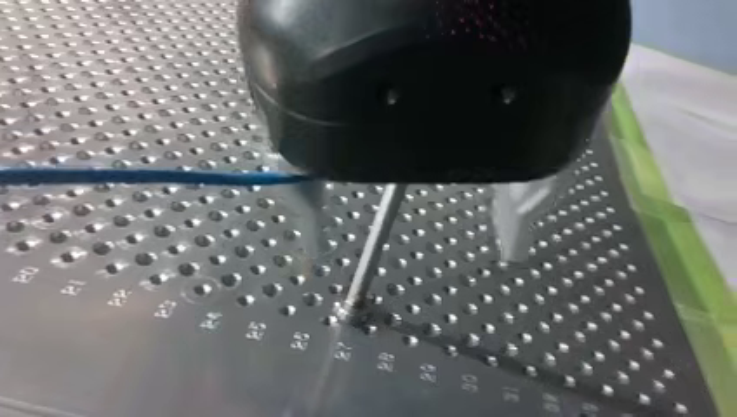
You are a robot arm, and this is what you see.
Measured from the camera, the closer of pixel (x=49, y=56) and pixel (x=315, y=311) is pixel (x=315, y=311).
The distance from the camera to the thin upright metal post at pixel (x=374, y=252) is 226 mm.
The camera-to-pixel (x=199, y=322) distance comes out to 229 mm.
